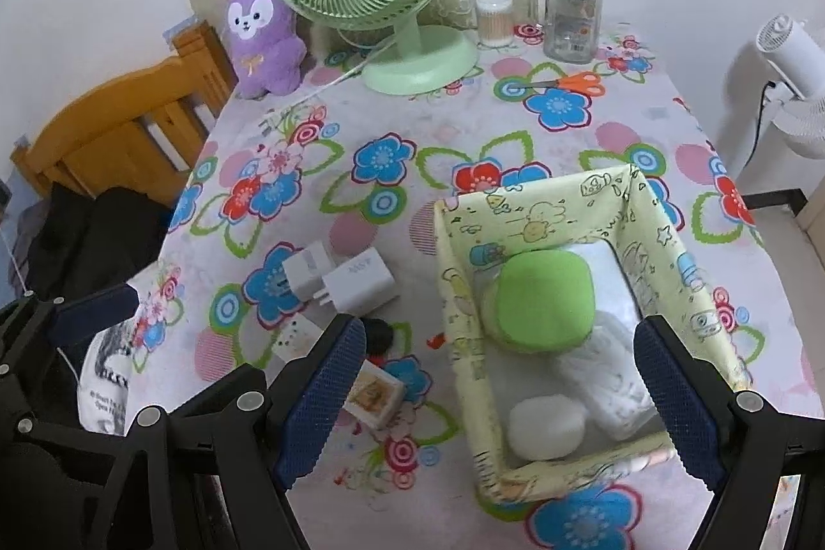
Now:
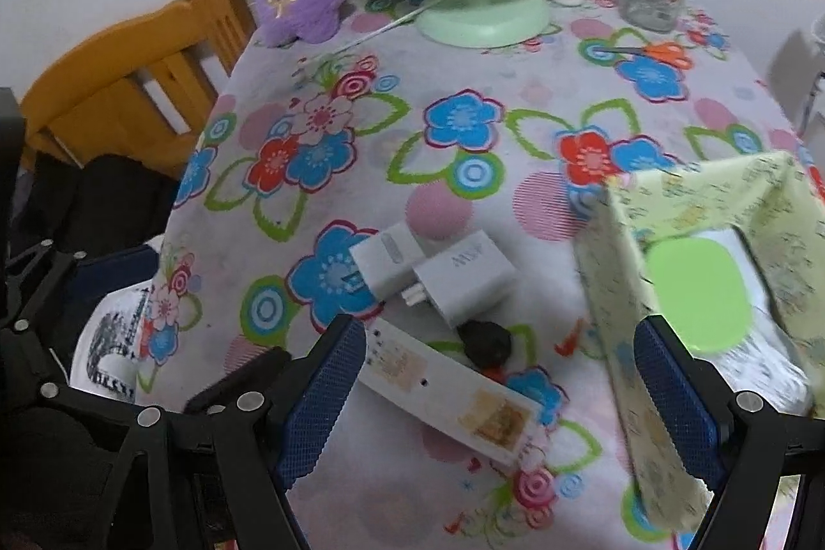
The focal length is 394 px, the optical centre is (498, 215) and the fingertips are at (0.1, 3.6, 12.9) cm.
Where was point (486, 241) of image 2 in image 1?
[374, 255]
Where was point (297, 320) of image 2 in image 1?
[248, 316]
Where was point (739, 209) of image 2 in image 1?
[599, 223]
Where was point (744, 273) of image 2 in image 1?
[602, 281]
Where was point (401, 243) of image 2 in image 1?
[316, 257]
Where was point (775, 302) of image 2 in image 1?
[639, 309]
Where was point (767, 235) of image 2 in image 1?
[624, 245]
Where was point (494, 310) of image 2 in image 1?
[381, 310]
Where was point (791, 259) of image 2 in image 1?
[641, 266]
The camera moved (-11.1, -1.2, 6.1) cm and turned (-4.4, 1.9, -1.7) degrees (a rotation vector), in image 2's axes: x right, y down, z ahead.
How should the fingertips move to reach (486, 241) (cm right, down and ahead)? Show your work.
Same point in image 1: (374, 255)
Lens distortion: small
With the camera's turn undone = (374, 255) rotated by (4.4, -1.9, 1.7) degrees = (359, 221)
Shift in x = 359 − 486 = -127 px
Pixels from centre = 359 − 498 = -139 px
Depth = (focal length × move right − pixels from centre × move ahead) / shift = (394 × (-11.1) − (-139) × 6.1) / (-127) = (-4373.4 − (-847.9)) / (-127) = -3525.5 / (-127) = 27.8 cm
Right of the camera = (x − centre x) × depth / focal length = (486 − 498) × 27.8 / 394 = -0.8 cm
Down from the camera = (y − centre y) × depth / focal length = (241 − 215) × 27.8 / 394 = 1.8 cm
Offset = (right, down, depth) − fingertips = (-0.8, 1.8, 27.8) − (0.1, 3.6, 12.9) = (-0.9, -1.8, 14.9) cm
Would closing now pinch that exact spot? no
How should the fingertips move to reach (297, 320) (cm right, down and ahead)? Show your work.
Same point in image 1: (248, 316)
Lens distortion: too large to triangulate
Depth ≈ 26.2 cm
Right of the camera ≈ -15.2 cm
Down from the camera ≈ 8.0 cm
Offset = (right, down, depth) − fingertips = (-15.2, 8.0, 26.2) − (0.1, 3.6, 12.9) = (-15.3, 4.4, 13.3) cm
Would closing now pinch that exact spot? no
